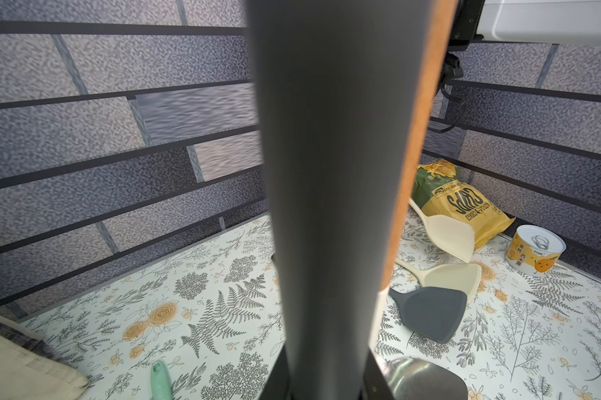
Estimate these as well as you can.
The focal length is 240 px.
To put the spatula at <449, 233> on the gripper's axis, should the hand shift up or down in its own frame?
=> down
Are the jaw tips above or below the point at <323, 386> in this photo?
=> above
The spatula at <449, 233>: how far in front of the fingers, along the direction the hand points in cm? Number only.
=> 32.8
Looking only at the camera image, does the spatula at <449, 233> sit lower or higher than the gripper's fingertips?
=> higher
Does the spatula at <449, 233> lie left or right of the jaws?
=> right
